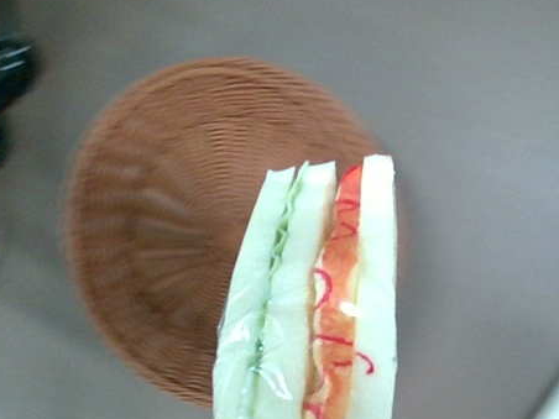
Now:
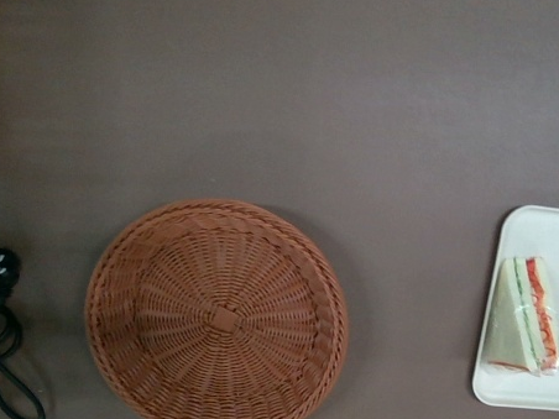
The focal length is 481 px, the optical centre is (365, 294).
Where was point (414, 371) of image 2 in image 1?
[440, 415]
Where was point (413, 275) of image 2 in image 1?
[495, 291]
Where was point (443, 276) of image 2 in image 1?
[532, 310]
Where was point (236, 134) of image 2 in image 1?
[357, 19]
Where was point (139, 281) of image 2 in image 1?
[162, 150]
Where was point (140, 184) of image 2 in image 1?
[216, 35]
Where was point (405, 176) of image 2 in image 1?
[542, 159]
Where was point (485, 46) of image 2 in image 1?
out of view
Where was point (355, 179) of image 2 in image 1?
[477, 137]
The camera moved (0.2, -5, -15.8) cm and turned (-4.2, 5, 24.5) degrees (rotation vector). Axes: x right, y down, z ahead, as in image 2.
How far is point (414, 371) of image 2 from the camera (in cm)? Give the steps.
Same point in image 1: (440, 415)
Lens distortion: small
Corrected for the turn = (440, 415) rotated by (4.2, -5, -24.5) degrees = (433, 346)
Parallax in y = 346 − 371 = -25 px
Pixels from centre = 346 − 294 = 52 px
Depth = (focal length × move down − pixels from centre × move ahead) / parallax = (481 × (-5) − 52 × (-15.8)) / (-25) = (-2405 − (-821.6)) / (-25) = -1583.4 / (-25) = 63.3 cm
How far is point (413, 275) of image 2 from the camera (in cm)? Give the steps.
Same point in image 1: (495, 291)
Lens distortion: small
Corrected for the turn = (495, 291) rotated by (4.2, -5, -24.5) degrees = (433, 213)
Parallax in y = 213 − 275 = -62 px
Pixels from centre = 213 − 294 = -81 px
Depth = (focal length × move down − pixels from centre × move ahead) / parallax = (481 × (-5) − (-81) × (-15.8)) / (-62) = (-2405 − 1279.8) / (-62) = -3684.8 / (-62) = 59.4 cm
